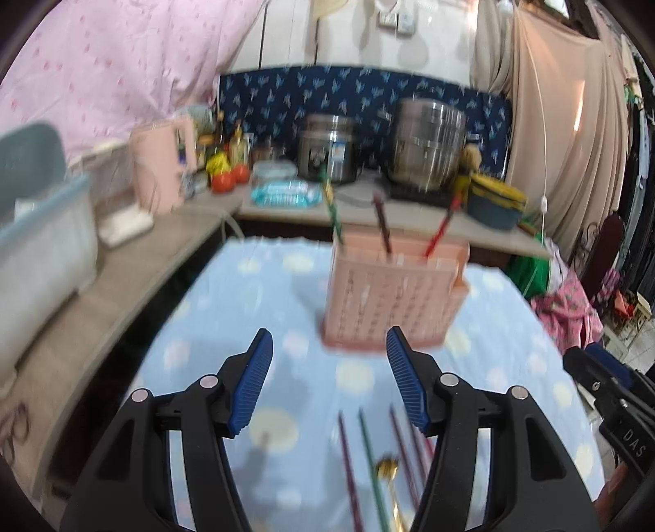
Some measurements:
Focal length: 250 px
1. i need the depth for the red chopstick located at (441,231)
Give it in millimetres.
about 300 mm
2. Compute the depth difference, the side shelf located at (135,262) minus the gold spoon located at (387,471). Give it in millimetres.
about 184 mm
3. Which is closer to where the photo was taken from, the surface at (202,330) or the surface at (320,188)?
the surface at (202,330)
4. The surface at (170,318) is further than the pink slotted utensil holder located at (393,299) by how much (millimetres)?
about 48 mm
5. How far off is the pink slotted utensil holder located at (393,299) from the red chopstick located at (441,231) (millimetres)?
about 112 mm
6. How far is the surface at (500,187) from me, looking through this camera (millimetres)?
about 768 mm
7. The surface at (292,414) — depth (millimetres)?
about 237 mm
8. Of the two, the surface at (348,75) and the surface at (155,181), which is closest to the camera?
the surface at (155,181)
